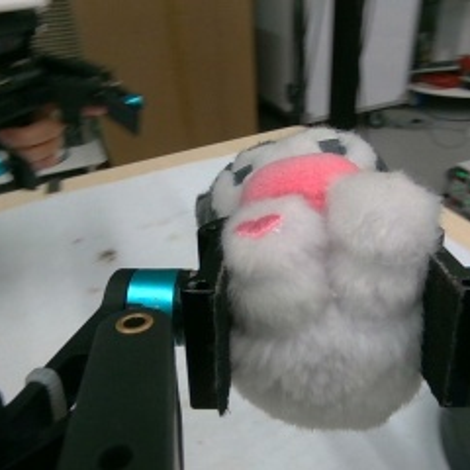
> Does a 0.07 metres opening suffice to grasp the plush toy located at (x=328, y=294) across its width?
Yes
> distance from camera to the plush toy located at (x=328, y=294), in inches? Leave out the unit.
3.2
